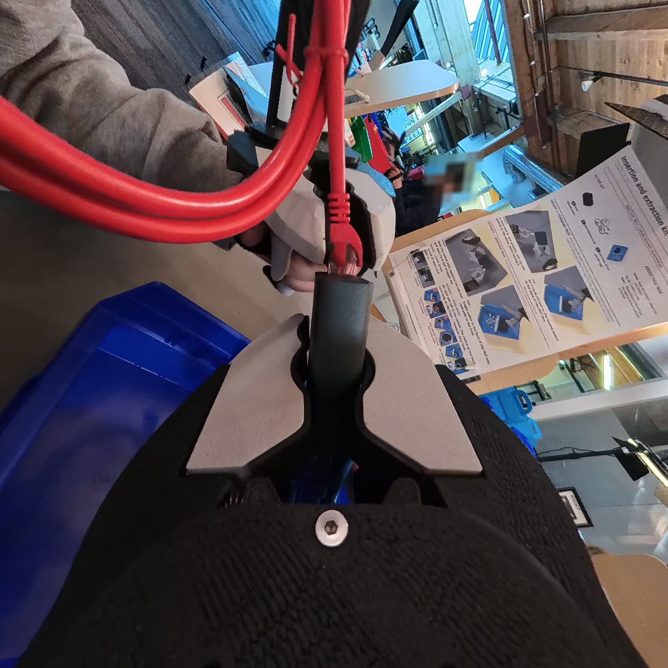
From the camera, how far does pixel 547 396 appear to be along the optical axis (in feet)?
16.091

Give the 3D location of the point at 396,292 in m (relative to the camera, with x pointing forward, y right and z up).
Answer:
(0.556, 0.124, 0.082)

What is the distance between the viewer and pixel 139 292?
20.4 cm

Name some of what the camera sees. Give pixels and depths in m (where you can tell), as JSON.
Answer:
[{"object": "blue bin", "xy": [108, 379], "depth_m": 0.240}, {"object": "red cord", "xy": [144, 206]}, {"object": "red plug", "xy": [345, 242], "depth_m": 0.098}, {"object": "black switch", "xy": [341, 307], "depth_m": 0.084}, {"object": "printed instruction sheet", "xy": [524, 271], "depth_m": 0.517}]

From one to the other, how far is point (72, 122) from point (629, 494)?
4.235 metres

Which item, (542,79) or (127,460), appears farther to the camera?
(542,79)

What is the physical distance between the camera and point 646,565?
1021mm

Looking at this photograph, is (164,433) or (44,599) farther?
(44,599)

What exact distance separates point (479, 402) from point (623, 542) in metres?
4.005

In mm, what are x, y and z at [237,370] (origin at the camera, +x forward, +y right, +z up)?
(91, -31, -12)

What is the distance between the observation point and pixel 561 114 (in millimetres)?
4630

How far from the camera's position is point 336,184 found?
92mm

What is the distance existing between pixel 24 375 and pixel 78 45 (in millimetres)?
264

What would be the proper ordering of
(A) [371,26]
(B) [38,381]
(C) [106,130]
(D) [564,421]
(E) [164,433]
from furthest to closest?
(A) [371,26] > (D) [564,421] > (C) [106,130] > (B) [38,381] > (E) [164,433]

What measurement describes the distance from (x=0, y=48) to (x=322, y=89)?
282 mm

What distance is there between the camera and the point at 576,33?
3.447 m

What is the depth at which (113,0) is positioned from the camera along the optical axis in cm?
145.0

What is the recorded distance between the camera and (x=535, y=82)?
463.3 centimetres
